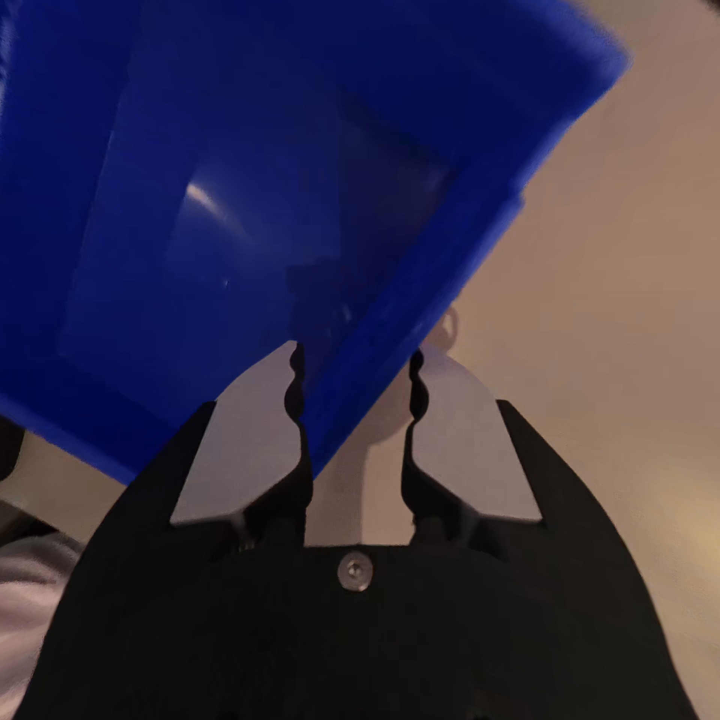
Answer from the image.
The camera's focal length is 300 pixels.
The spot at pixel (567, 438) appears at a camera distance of 212 millimetres.
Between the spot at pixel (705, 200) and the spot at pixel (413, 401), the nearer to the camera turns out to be the spot at pixel (413, 401).
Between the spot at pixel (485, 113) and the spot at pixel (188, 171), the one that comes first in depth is the spot at pixel (485, 113).
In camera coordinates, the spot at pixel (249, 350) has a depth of 217 millimetres.
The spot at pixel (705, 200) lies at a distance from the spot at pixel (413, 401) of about 196 millimetres.
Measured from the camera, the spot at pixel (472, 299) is 188 millimetres away.
